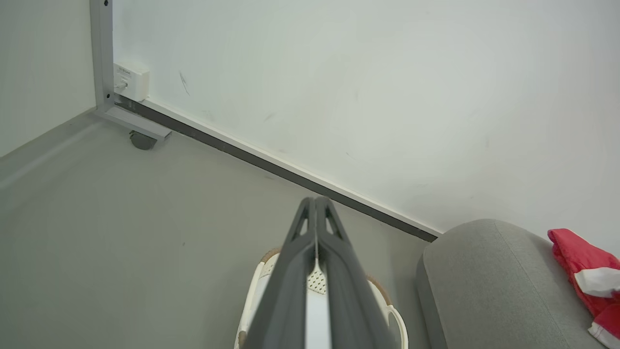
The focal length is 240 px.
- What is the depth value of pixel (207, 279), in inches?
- 19.8 inches
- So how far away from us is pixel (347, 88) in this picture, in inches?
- 25.6 inches
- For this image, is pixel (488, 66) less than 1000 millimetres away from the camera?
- yep
